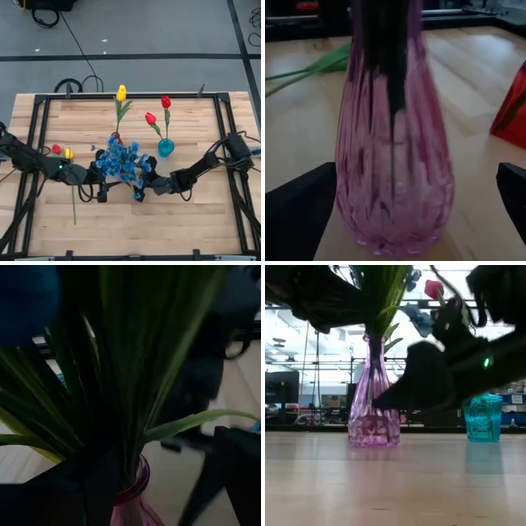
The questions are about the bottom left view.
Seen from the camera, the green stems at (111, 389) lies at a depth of 3.6 inches.
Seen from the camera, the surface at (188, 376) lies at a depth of 6.9 inches.
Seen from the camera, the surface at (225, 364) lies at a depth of 18.3 inches.
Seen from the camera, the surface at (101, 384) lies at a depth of 3.6 inches.
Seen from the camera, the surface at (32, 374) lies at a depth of 3.3 inches.
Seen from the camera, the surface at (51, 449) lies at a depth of 4.1 inches.
